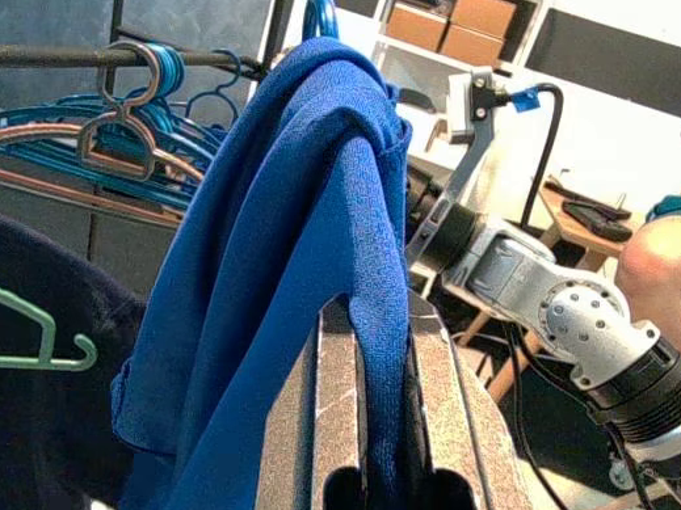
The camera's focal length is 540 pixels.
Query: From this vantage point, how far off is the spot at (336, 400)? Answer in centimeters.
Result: about 7.2 cm
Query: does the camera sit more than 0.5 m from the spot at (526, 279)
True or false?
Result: false
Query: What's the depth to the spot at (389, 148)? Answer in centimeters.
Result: about 12.3 cm
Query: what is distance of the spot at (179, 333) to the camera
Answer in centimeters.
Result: about 17.0 cm
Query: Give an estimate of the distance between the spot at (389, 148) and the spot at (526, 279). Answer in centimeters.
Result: about 24.5 cm
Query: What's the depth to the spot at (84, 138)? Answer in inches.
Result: about 21.2 in
